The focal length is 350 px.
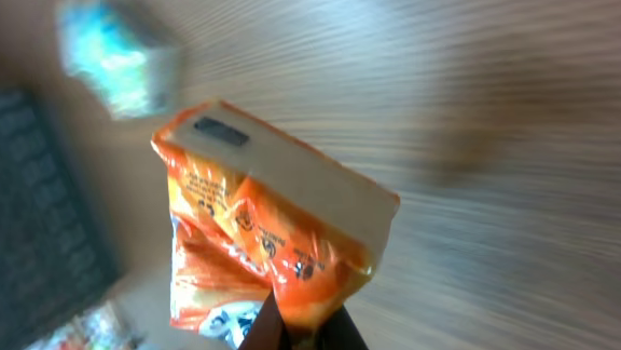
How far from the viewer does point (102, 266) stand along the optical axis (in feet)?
1.743

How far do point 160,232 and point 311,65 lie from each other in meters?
0.312

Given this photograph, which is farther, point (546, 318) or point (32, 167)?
point (32, 167)

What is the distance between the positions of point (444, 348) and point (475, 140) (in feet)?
0.319

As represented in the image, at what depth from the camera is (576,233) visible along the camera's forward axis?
104 millimetres

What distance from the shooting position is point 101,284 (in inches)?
20.87

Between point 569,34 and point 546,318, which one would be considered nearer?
point 569,34

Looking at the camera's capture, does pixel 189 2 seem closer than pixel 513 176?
No

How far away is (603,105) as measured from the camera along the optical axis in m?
0.089

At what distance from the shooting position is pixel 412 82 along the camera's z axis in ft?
0.400

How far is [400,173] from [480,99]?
41mm

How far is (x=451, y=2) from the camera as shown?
0.104m

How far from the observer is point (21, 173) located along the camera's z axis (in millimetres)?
456

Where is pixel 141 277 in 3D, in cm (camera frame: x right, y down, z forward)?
(-26.0, 15.7, 53.2)

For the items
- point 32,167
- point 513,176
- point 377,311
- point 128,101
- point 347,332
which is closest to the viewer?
point 347,332

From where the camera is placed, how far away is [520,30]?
0.095 meters

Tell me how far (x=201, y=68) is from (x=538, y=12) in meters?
0.175

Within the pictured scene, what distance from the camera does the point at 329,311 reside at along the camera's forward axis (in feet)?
0.241

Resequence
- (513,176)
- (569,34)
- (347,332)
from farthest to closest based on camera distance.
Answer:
(513,176) > (569,34) > (347,332)

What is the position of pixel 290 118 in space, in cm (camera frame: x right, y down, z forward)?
(-1.0, -2.8, 17.1)

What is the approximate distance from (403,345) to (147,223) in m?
0.336

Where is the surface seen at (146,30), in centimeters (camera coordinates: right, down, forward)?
(-10.4, -9.1, 21.7)

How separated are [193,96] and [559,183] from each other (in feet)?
0.669
